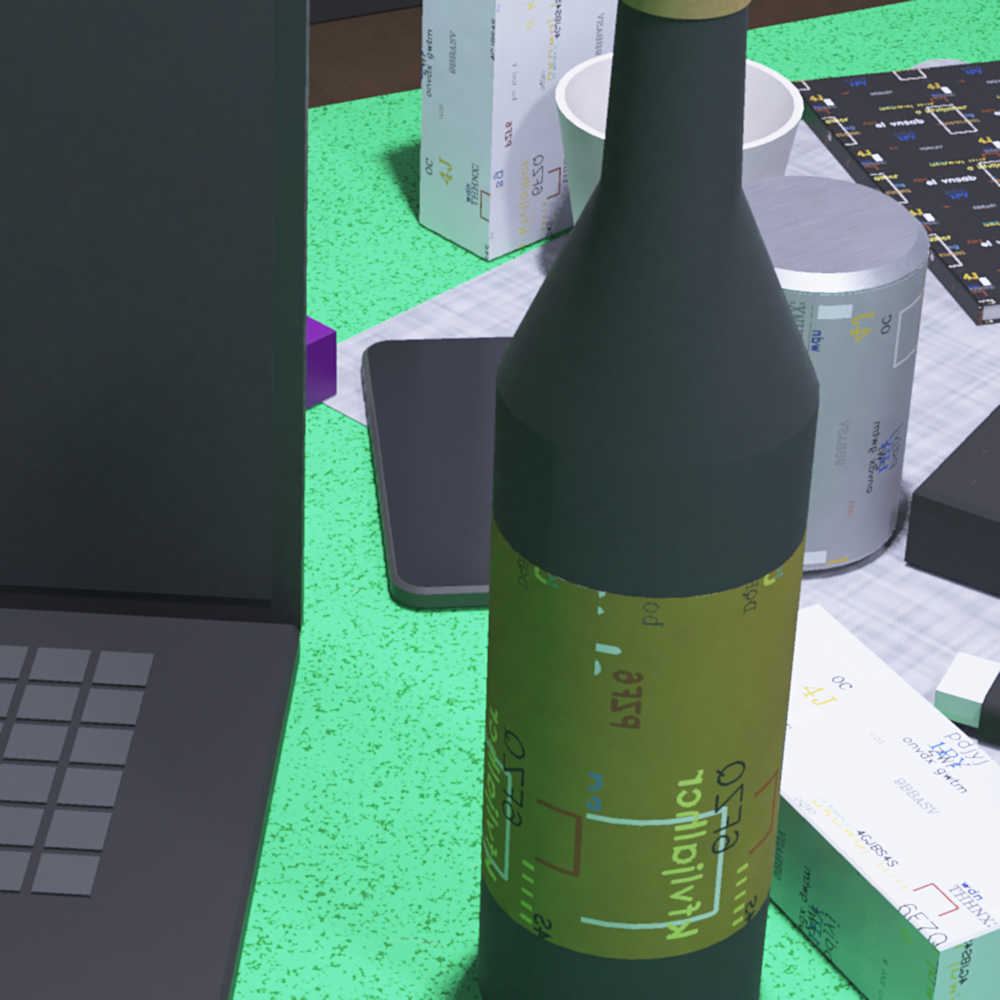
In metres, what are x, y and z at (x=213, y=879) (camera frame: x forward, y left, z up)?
(0.811, 0.078, -0.103)

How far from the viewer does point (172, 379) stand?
0.88 metres

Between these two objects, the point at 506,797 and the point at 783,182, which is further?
the point at 783,182

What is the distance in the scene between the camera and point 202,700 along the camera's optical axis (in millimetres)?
879

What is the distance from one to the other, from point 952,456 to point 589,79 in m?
0.23

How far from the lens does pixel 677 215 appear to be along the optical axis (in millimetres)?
658

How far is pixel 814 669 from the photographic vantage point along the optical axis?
0.86 metres

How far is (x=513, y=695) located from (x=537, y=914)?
0.06m

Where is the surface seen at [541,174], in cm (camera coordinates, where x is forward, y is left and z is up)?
(113.5, -1.6, 12.4)

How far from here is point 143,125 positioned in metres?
0.85

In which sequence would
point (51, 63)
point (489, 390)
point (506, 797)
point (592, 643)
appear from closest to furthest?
point (592, 643) → point (506, 797) → point (51, 63) → point (489, 390)

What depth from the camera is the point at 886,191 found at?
3.853 feet

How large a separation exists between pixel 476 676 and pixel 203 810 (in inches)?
4.45

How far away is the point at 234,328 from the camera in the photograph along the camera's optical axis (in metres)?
0.87

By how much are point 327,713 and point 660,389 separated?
26.2cm

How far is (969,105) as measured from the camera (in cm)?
124.3

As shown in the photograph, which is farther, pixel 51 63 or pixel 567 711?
pixel 51 63

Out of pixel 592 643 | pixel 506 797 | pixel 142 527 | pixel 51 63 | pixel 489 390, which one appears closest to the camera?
pixel 592 643

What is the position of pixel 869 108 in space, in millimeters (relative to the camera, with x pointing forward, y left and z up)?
(1238, -153, 163)

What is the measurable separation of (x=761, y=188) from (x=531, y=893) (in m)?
0.29

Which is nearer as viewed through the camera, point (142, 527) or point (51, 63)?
point (51, 63)

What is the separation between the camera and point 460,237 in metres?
1.14

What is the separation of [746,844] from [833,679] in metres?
0.12
